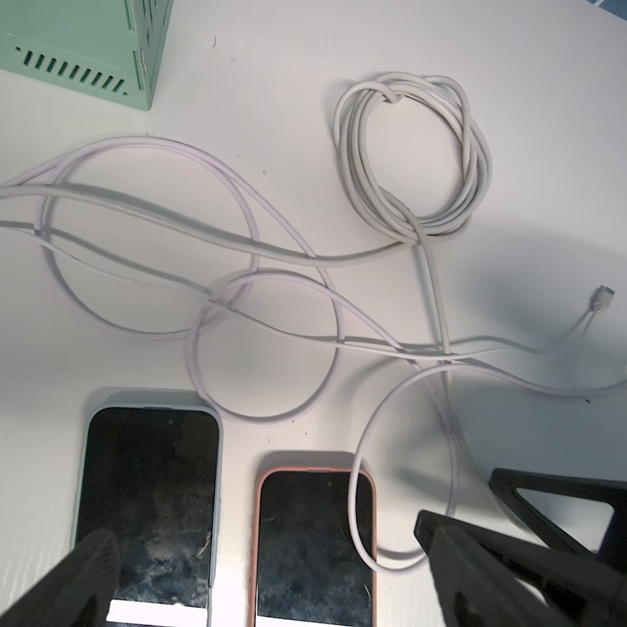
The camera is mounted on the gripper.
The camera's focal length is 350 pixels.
[request] Is the pale blue case at pixel [149, 477] located at the right of the gripper, in this picture? Answer in JSON.
[reply] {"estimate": false}
[request] gripper to the pink-orange case at pixel [313, 543]: go left or go right? Answer in JSON.
[reply] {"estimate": "right"}
[request] Determine the axial distance between the fingertips and the pink-orange case at pixel [313, 543]. Report lengths in inches. Answer in JSON.
[reply] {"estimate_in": 2.6}
[request] From the wrist camera's point of view, how high or low is the pink-orange case at pixel [313, 543] relative to the gripper's aim, in inches? Answer in JSON. Count up as positive.
[reply] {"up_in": -4.2}
